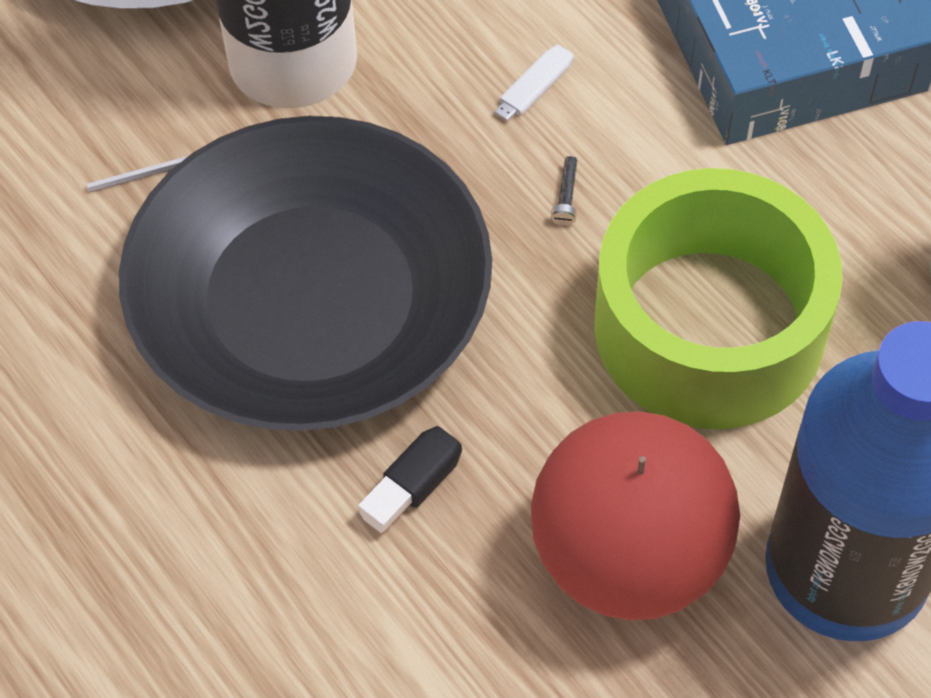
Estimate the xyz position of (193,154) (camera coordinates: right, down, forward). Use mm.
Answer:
(-119, -84, 839)

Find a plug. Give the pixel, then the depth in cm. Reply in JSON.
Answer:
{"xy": [534, 83], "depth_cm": 87.9}

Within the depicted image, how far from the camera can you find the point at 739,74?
0.838 m

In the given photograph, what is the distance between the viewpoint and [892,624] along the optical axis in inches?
29.03

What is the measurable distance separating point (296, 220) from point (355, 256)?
32 mm

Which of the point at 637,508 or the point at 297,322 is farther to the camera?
the point at 297,322

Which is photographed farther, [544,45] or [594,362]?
[544,45]

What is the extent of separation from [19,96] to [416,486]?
280 millimetres

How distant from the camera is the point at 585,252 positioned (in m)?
0.839

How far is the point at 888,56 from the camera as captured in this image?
84.6cm

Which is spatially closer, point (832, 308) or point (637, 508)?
point (637, 508)

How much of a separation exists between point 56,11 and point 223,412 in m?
0.251

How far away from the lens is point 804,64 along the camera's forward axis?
841mm

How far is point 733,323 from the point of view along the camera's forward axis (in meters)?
0.820

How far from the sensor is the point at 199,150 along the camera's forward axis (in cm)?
84.0

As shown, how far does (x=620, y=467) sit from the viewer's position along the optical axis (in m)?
0.705

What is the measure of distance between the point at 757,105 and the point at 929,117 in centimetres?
8.6

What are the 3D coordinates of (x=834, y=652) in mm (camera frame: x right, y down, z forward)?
(142, 117, 744)
